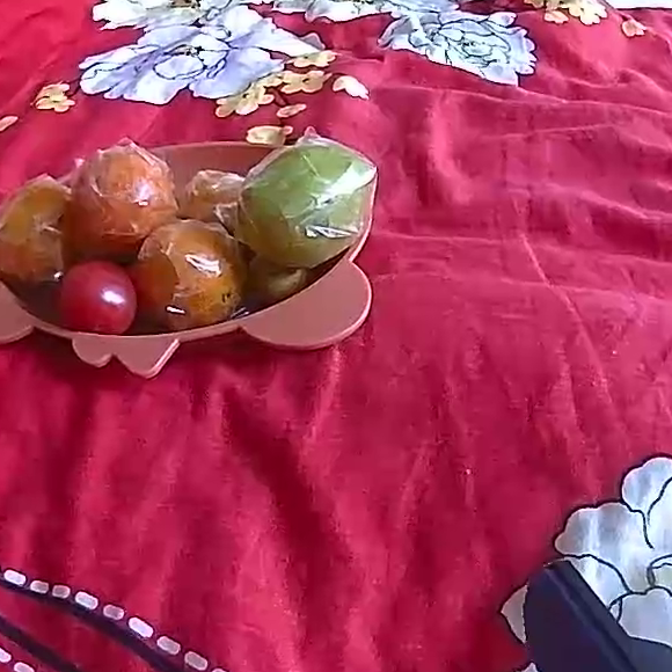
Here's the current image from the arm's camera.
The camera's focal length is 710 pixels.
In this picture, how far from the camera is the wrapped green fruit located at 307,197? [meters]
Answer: 0.233 meters
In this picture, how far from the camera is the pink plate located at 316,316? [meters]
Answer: 0.231 meters
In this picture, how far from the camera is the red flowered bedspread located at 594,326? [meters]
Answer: 0.213 meters
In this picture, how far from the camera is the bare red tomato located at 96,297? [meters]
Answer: 0.240 meters
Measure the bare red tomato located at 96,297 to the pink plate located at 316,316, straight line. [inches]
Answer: 2.9 inches
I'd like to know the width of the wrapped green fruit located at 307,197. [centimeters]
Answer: 4.4 centimeters
